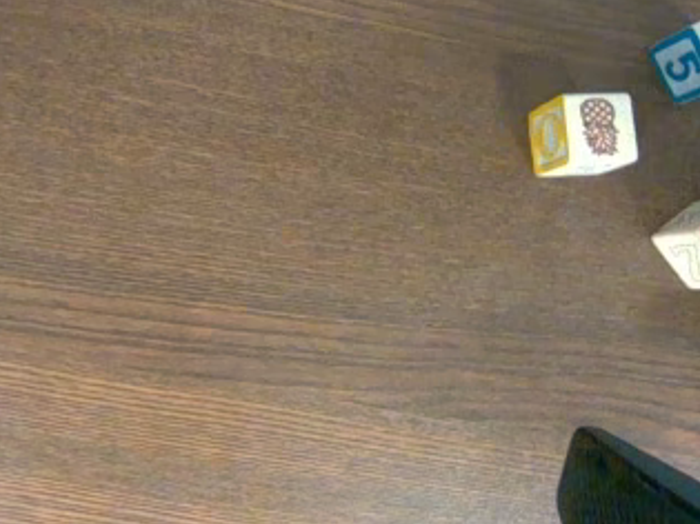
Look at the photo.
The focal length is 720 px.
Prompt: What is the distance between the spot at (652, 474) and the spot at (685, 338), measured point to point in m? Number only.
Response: 0.297

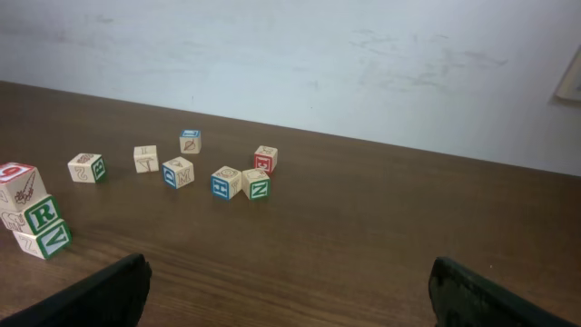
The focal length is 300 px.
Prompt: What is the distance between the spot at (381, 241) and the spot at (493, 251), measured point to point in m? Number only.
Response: 0.137

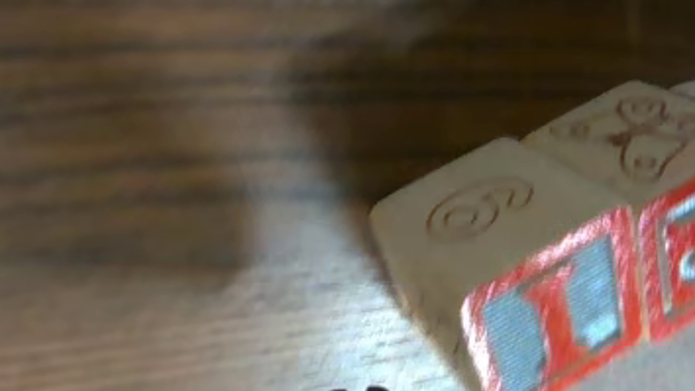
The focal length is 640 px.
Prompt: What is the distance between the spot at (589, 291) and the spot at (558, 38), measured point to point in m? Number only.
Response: 0.046

